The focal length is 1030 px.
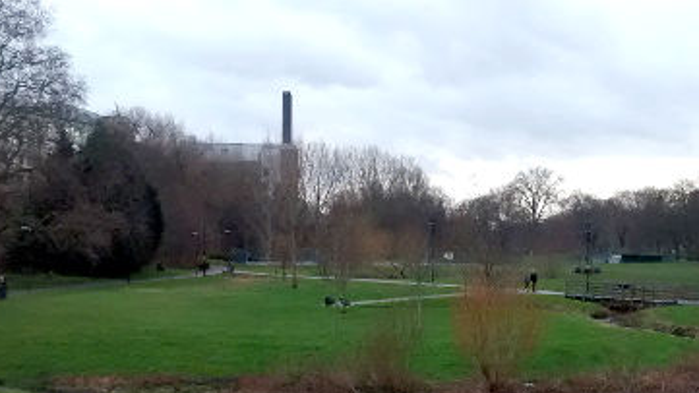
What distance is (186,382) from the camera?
27243 millimetres

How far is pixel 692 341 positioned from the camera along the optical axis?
3558 cm

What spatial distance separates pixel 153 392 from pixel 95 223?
38533 mm

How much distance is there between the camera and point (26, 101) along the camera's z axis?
61.5 metres

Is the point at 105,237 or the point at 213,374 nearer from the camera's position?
the point at 213,374

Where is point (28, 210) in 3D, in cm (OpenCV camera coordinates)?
(-1958, 89, 6462)

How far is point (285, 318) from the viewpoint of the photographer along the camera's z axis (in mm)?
41464

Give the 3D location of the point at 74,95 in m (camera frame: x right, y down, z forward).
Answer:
(-16.32, -5.94, 63.26)

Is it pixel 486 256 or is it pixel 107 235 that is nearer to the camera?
pixel 486 256

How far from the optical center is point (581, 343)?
3333 centimetres

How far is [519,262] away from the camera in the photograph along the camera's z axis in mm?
30843

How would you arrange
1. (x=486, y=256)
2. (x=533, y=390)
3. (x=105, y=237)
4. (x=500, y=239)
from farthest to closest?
(x=105, y=237) → (x=500, y=239) → (x=486, y=256) → (x=533, y=390)

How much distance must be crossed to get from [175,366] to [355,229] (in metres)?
29.6

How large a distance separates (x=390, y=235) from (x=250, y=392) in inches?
1819

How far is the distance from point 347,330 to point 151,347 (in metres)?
7.47

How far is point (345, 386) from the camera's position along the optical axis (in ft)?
79.8

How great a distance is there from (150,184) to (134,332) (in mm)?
42909

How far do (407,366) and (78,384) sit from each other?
347 inches

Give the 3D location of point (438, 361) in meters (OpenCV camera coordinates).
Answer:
(2.54, 4.69, 29.11)

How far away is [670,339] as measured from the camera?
35632 millimetres

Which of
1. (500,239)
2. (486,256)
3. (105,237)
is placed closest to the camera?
(486,256)

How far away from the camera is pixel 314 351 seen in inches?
1218

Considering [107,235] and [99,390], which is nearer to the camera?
[99,390]
